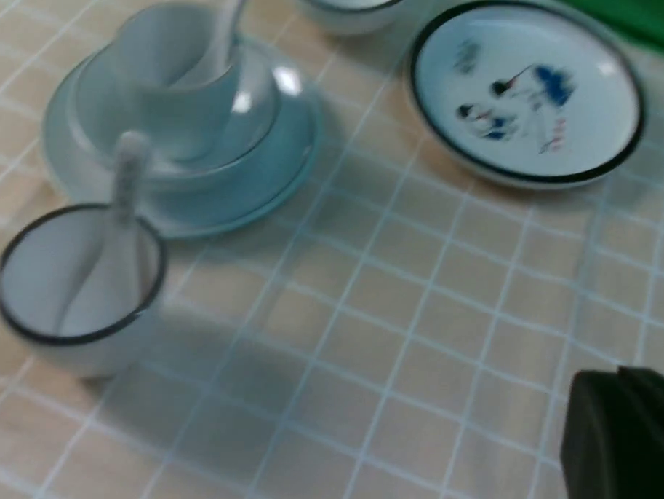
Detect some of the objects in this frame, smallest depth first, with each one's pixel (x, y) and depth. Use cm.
white spoon: [113, 287], 35.4 cm
white cup: [156, 46], 39.9 cm
white plate: [281, 162], 44.5 cm
white plate: [523, 94], 53.3 cm

